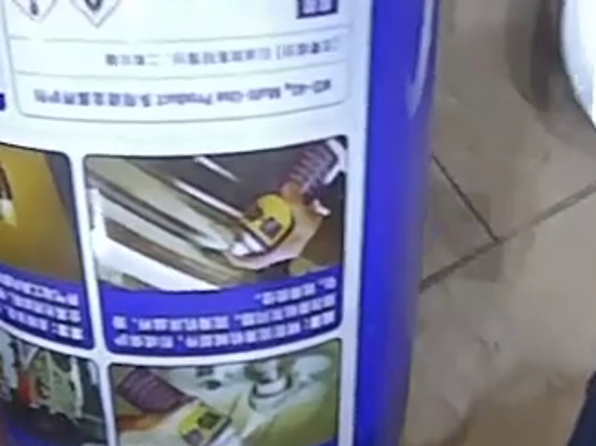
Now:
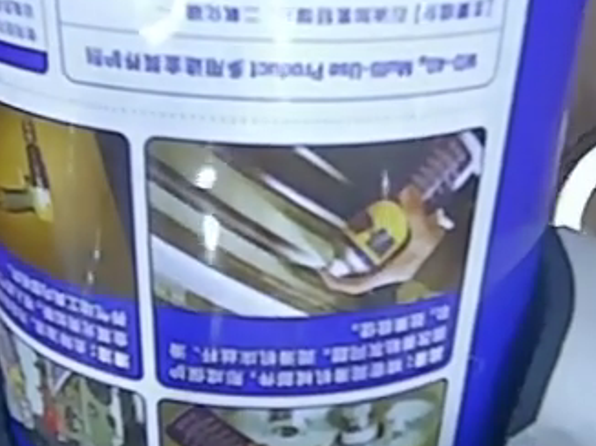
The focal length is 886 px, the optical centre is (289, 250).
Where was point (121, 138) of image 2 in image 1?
moved
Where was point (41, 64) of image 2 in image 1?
moved
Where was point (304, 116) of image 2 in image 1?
moved
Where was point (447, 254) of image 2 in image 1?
moved
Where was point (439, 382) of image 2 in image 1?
moved
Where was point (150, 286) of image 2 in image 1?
moved
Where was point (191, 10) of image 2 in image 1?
moved
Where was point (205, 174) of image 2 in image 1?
moved
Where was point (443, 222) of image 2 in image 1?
moved
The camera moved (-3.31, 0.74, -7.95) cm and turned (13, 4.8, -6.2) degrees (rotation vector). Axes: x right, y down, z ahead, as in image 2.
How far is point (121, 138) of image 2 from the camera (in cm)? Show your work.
Same point in image 1: it moved, so can't triangulate
Depth ≈ 7.0 cm
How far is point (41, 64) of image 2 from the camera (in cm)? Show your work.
Same point in image 1: it moved, so can't triangulate
Depth ≈ 7.0 cm
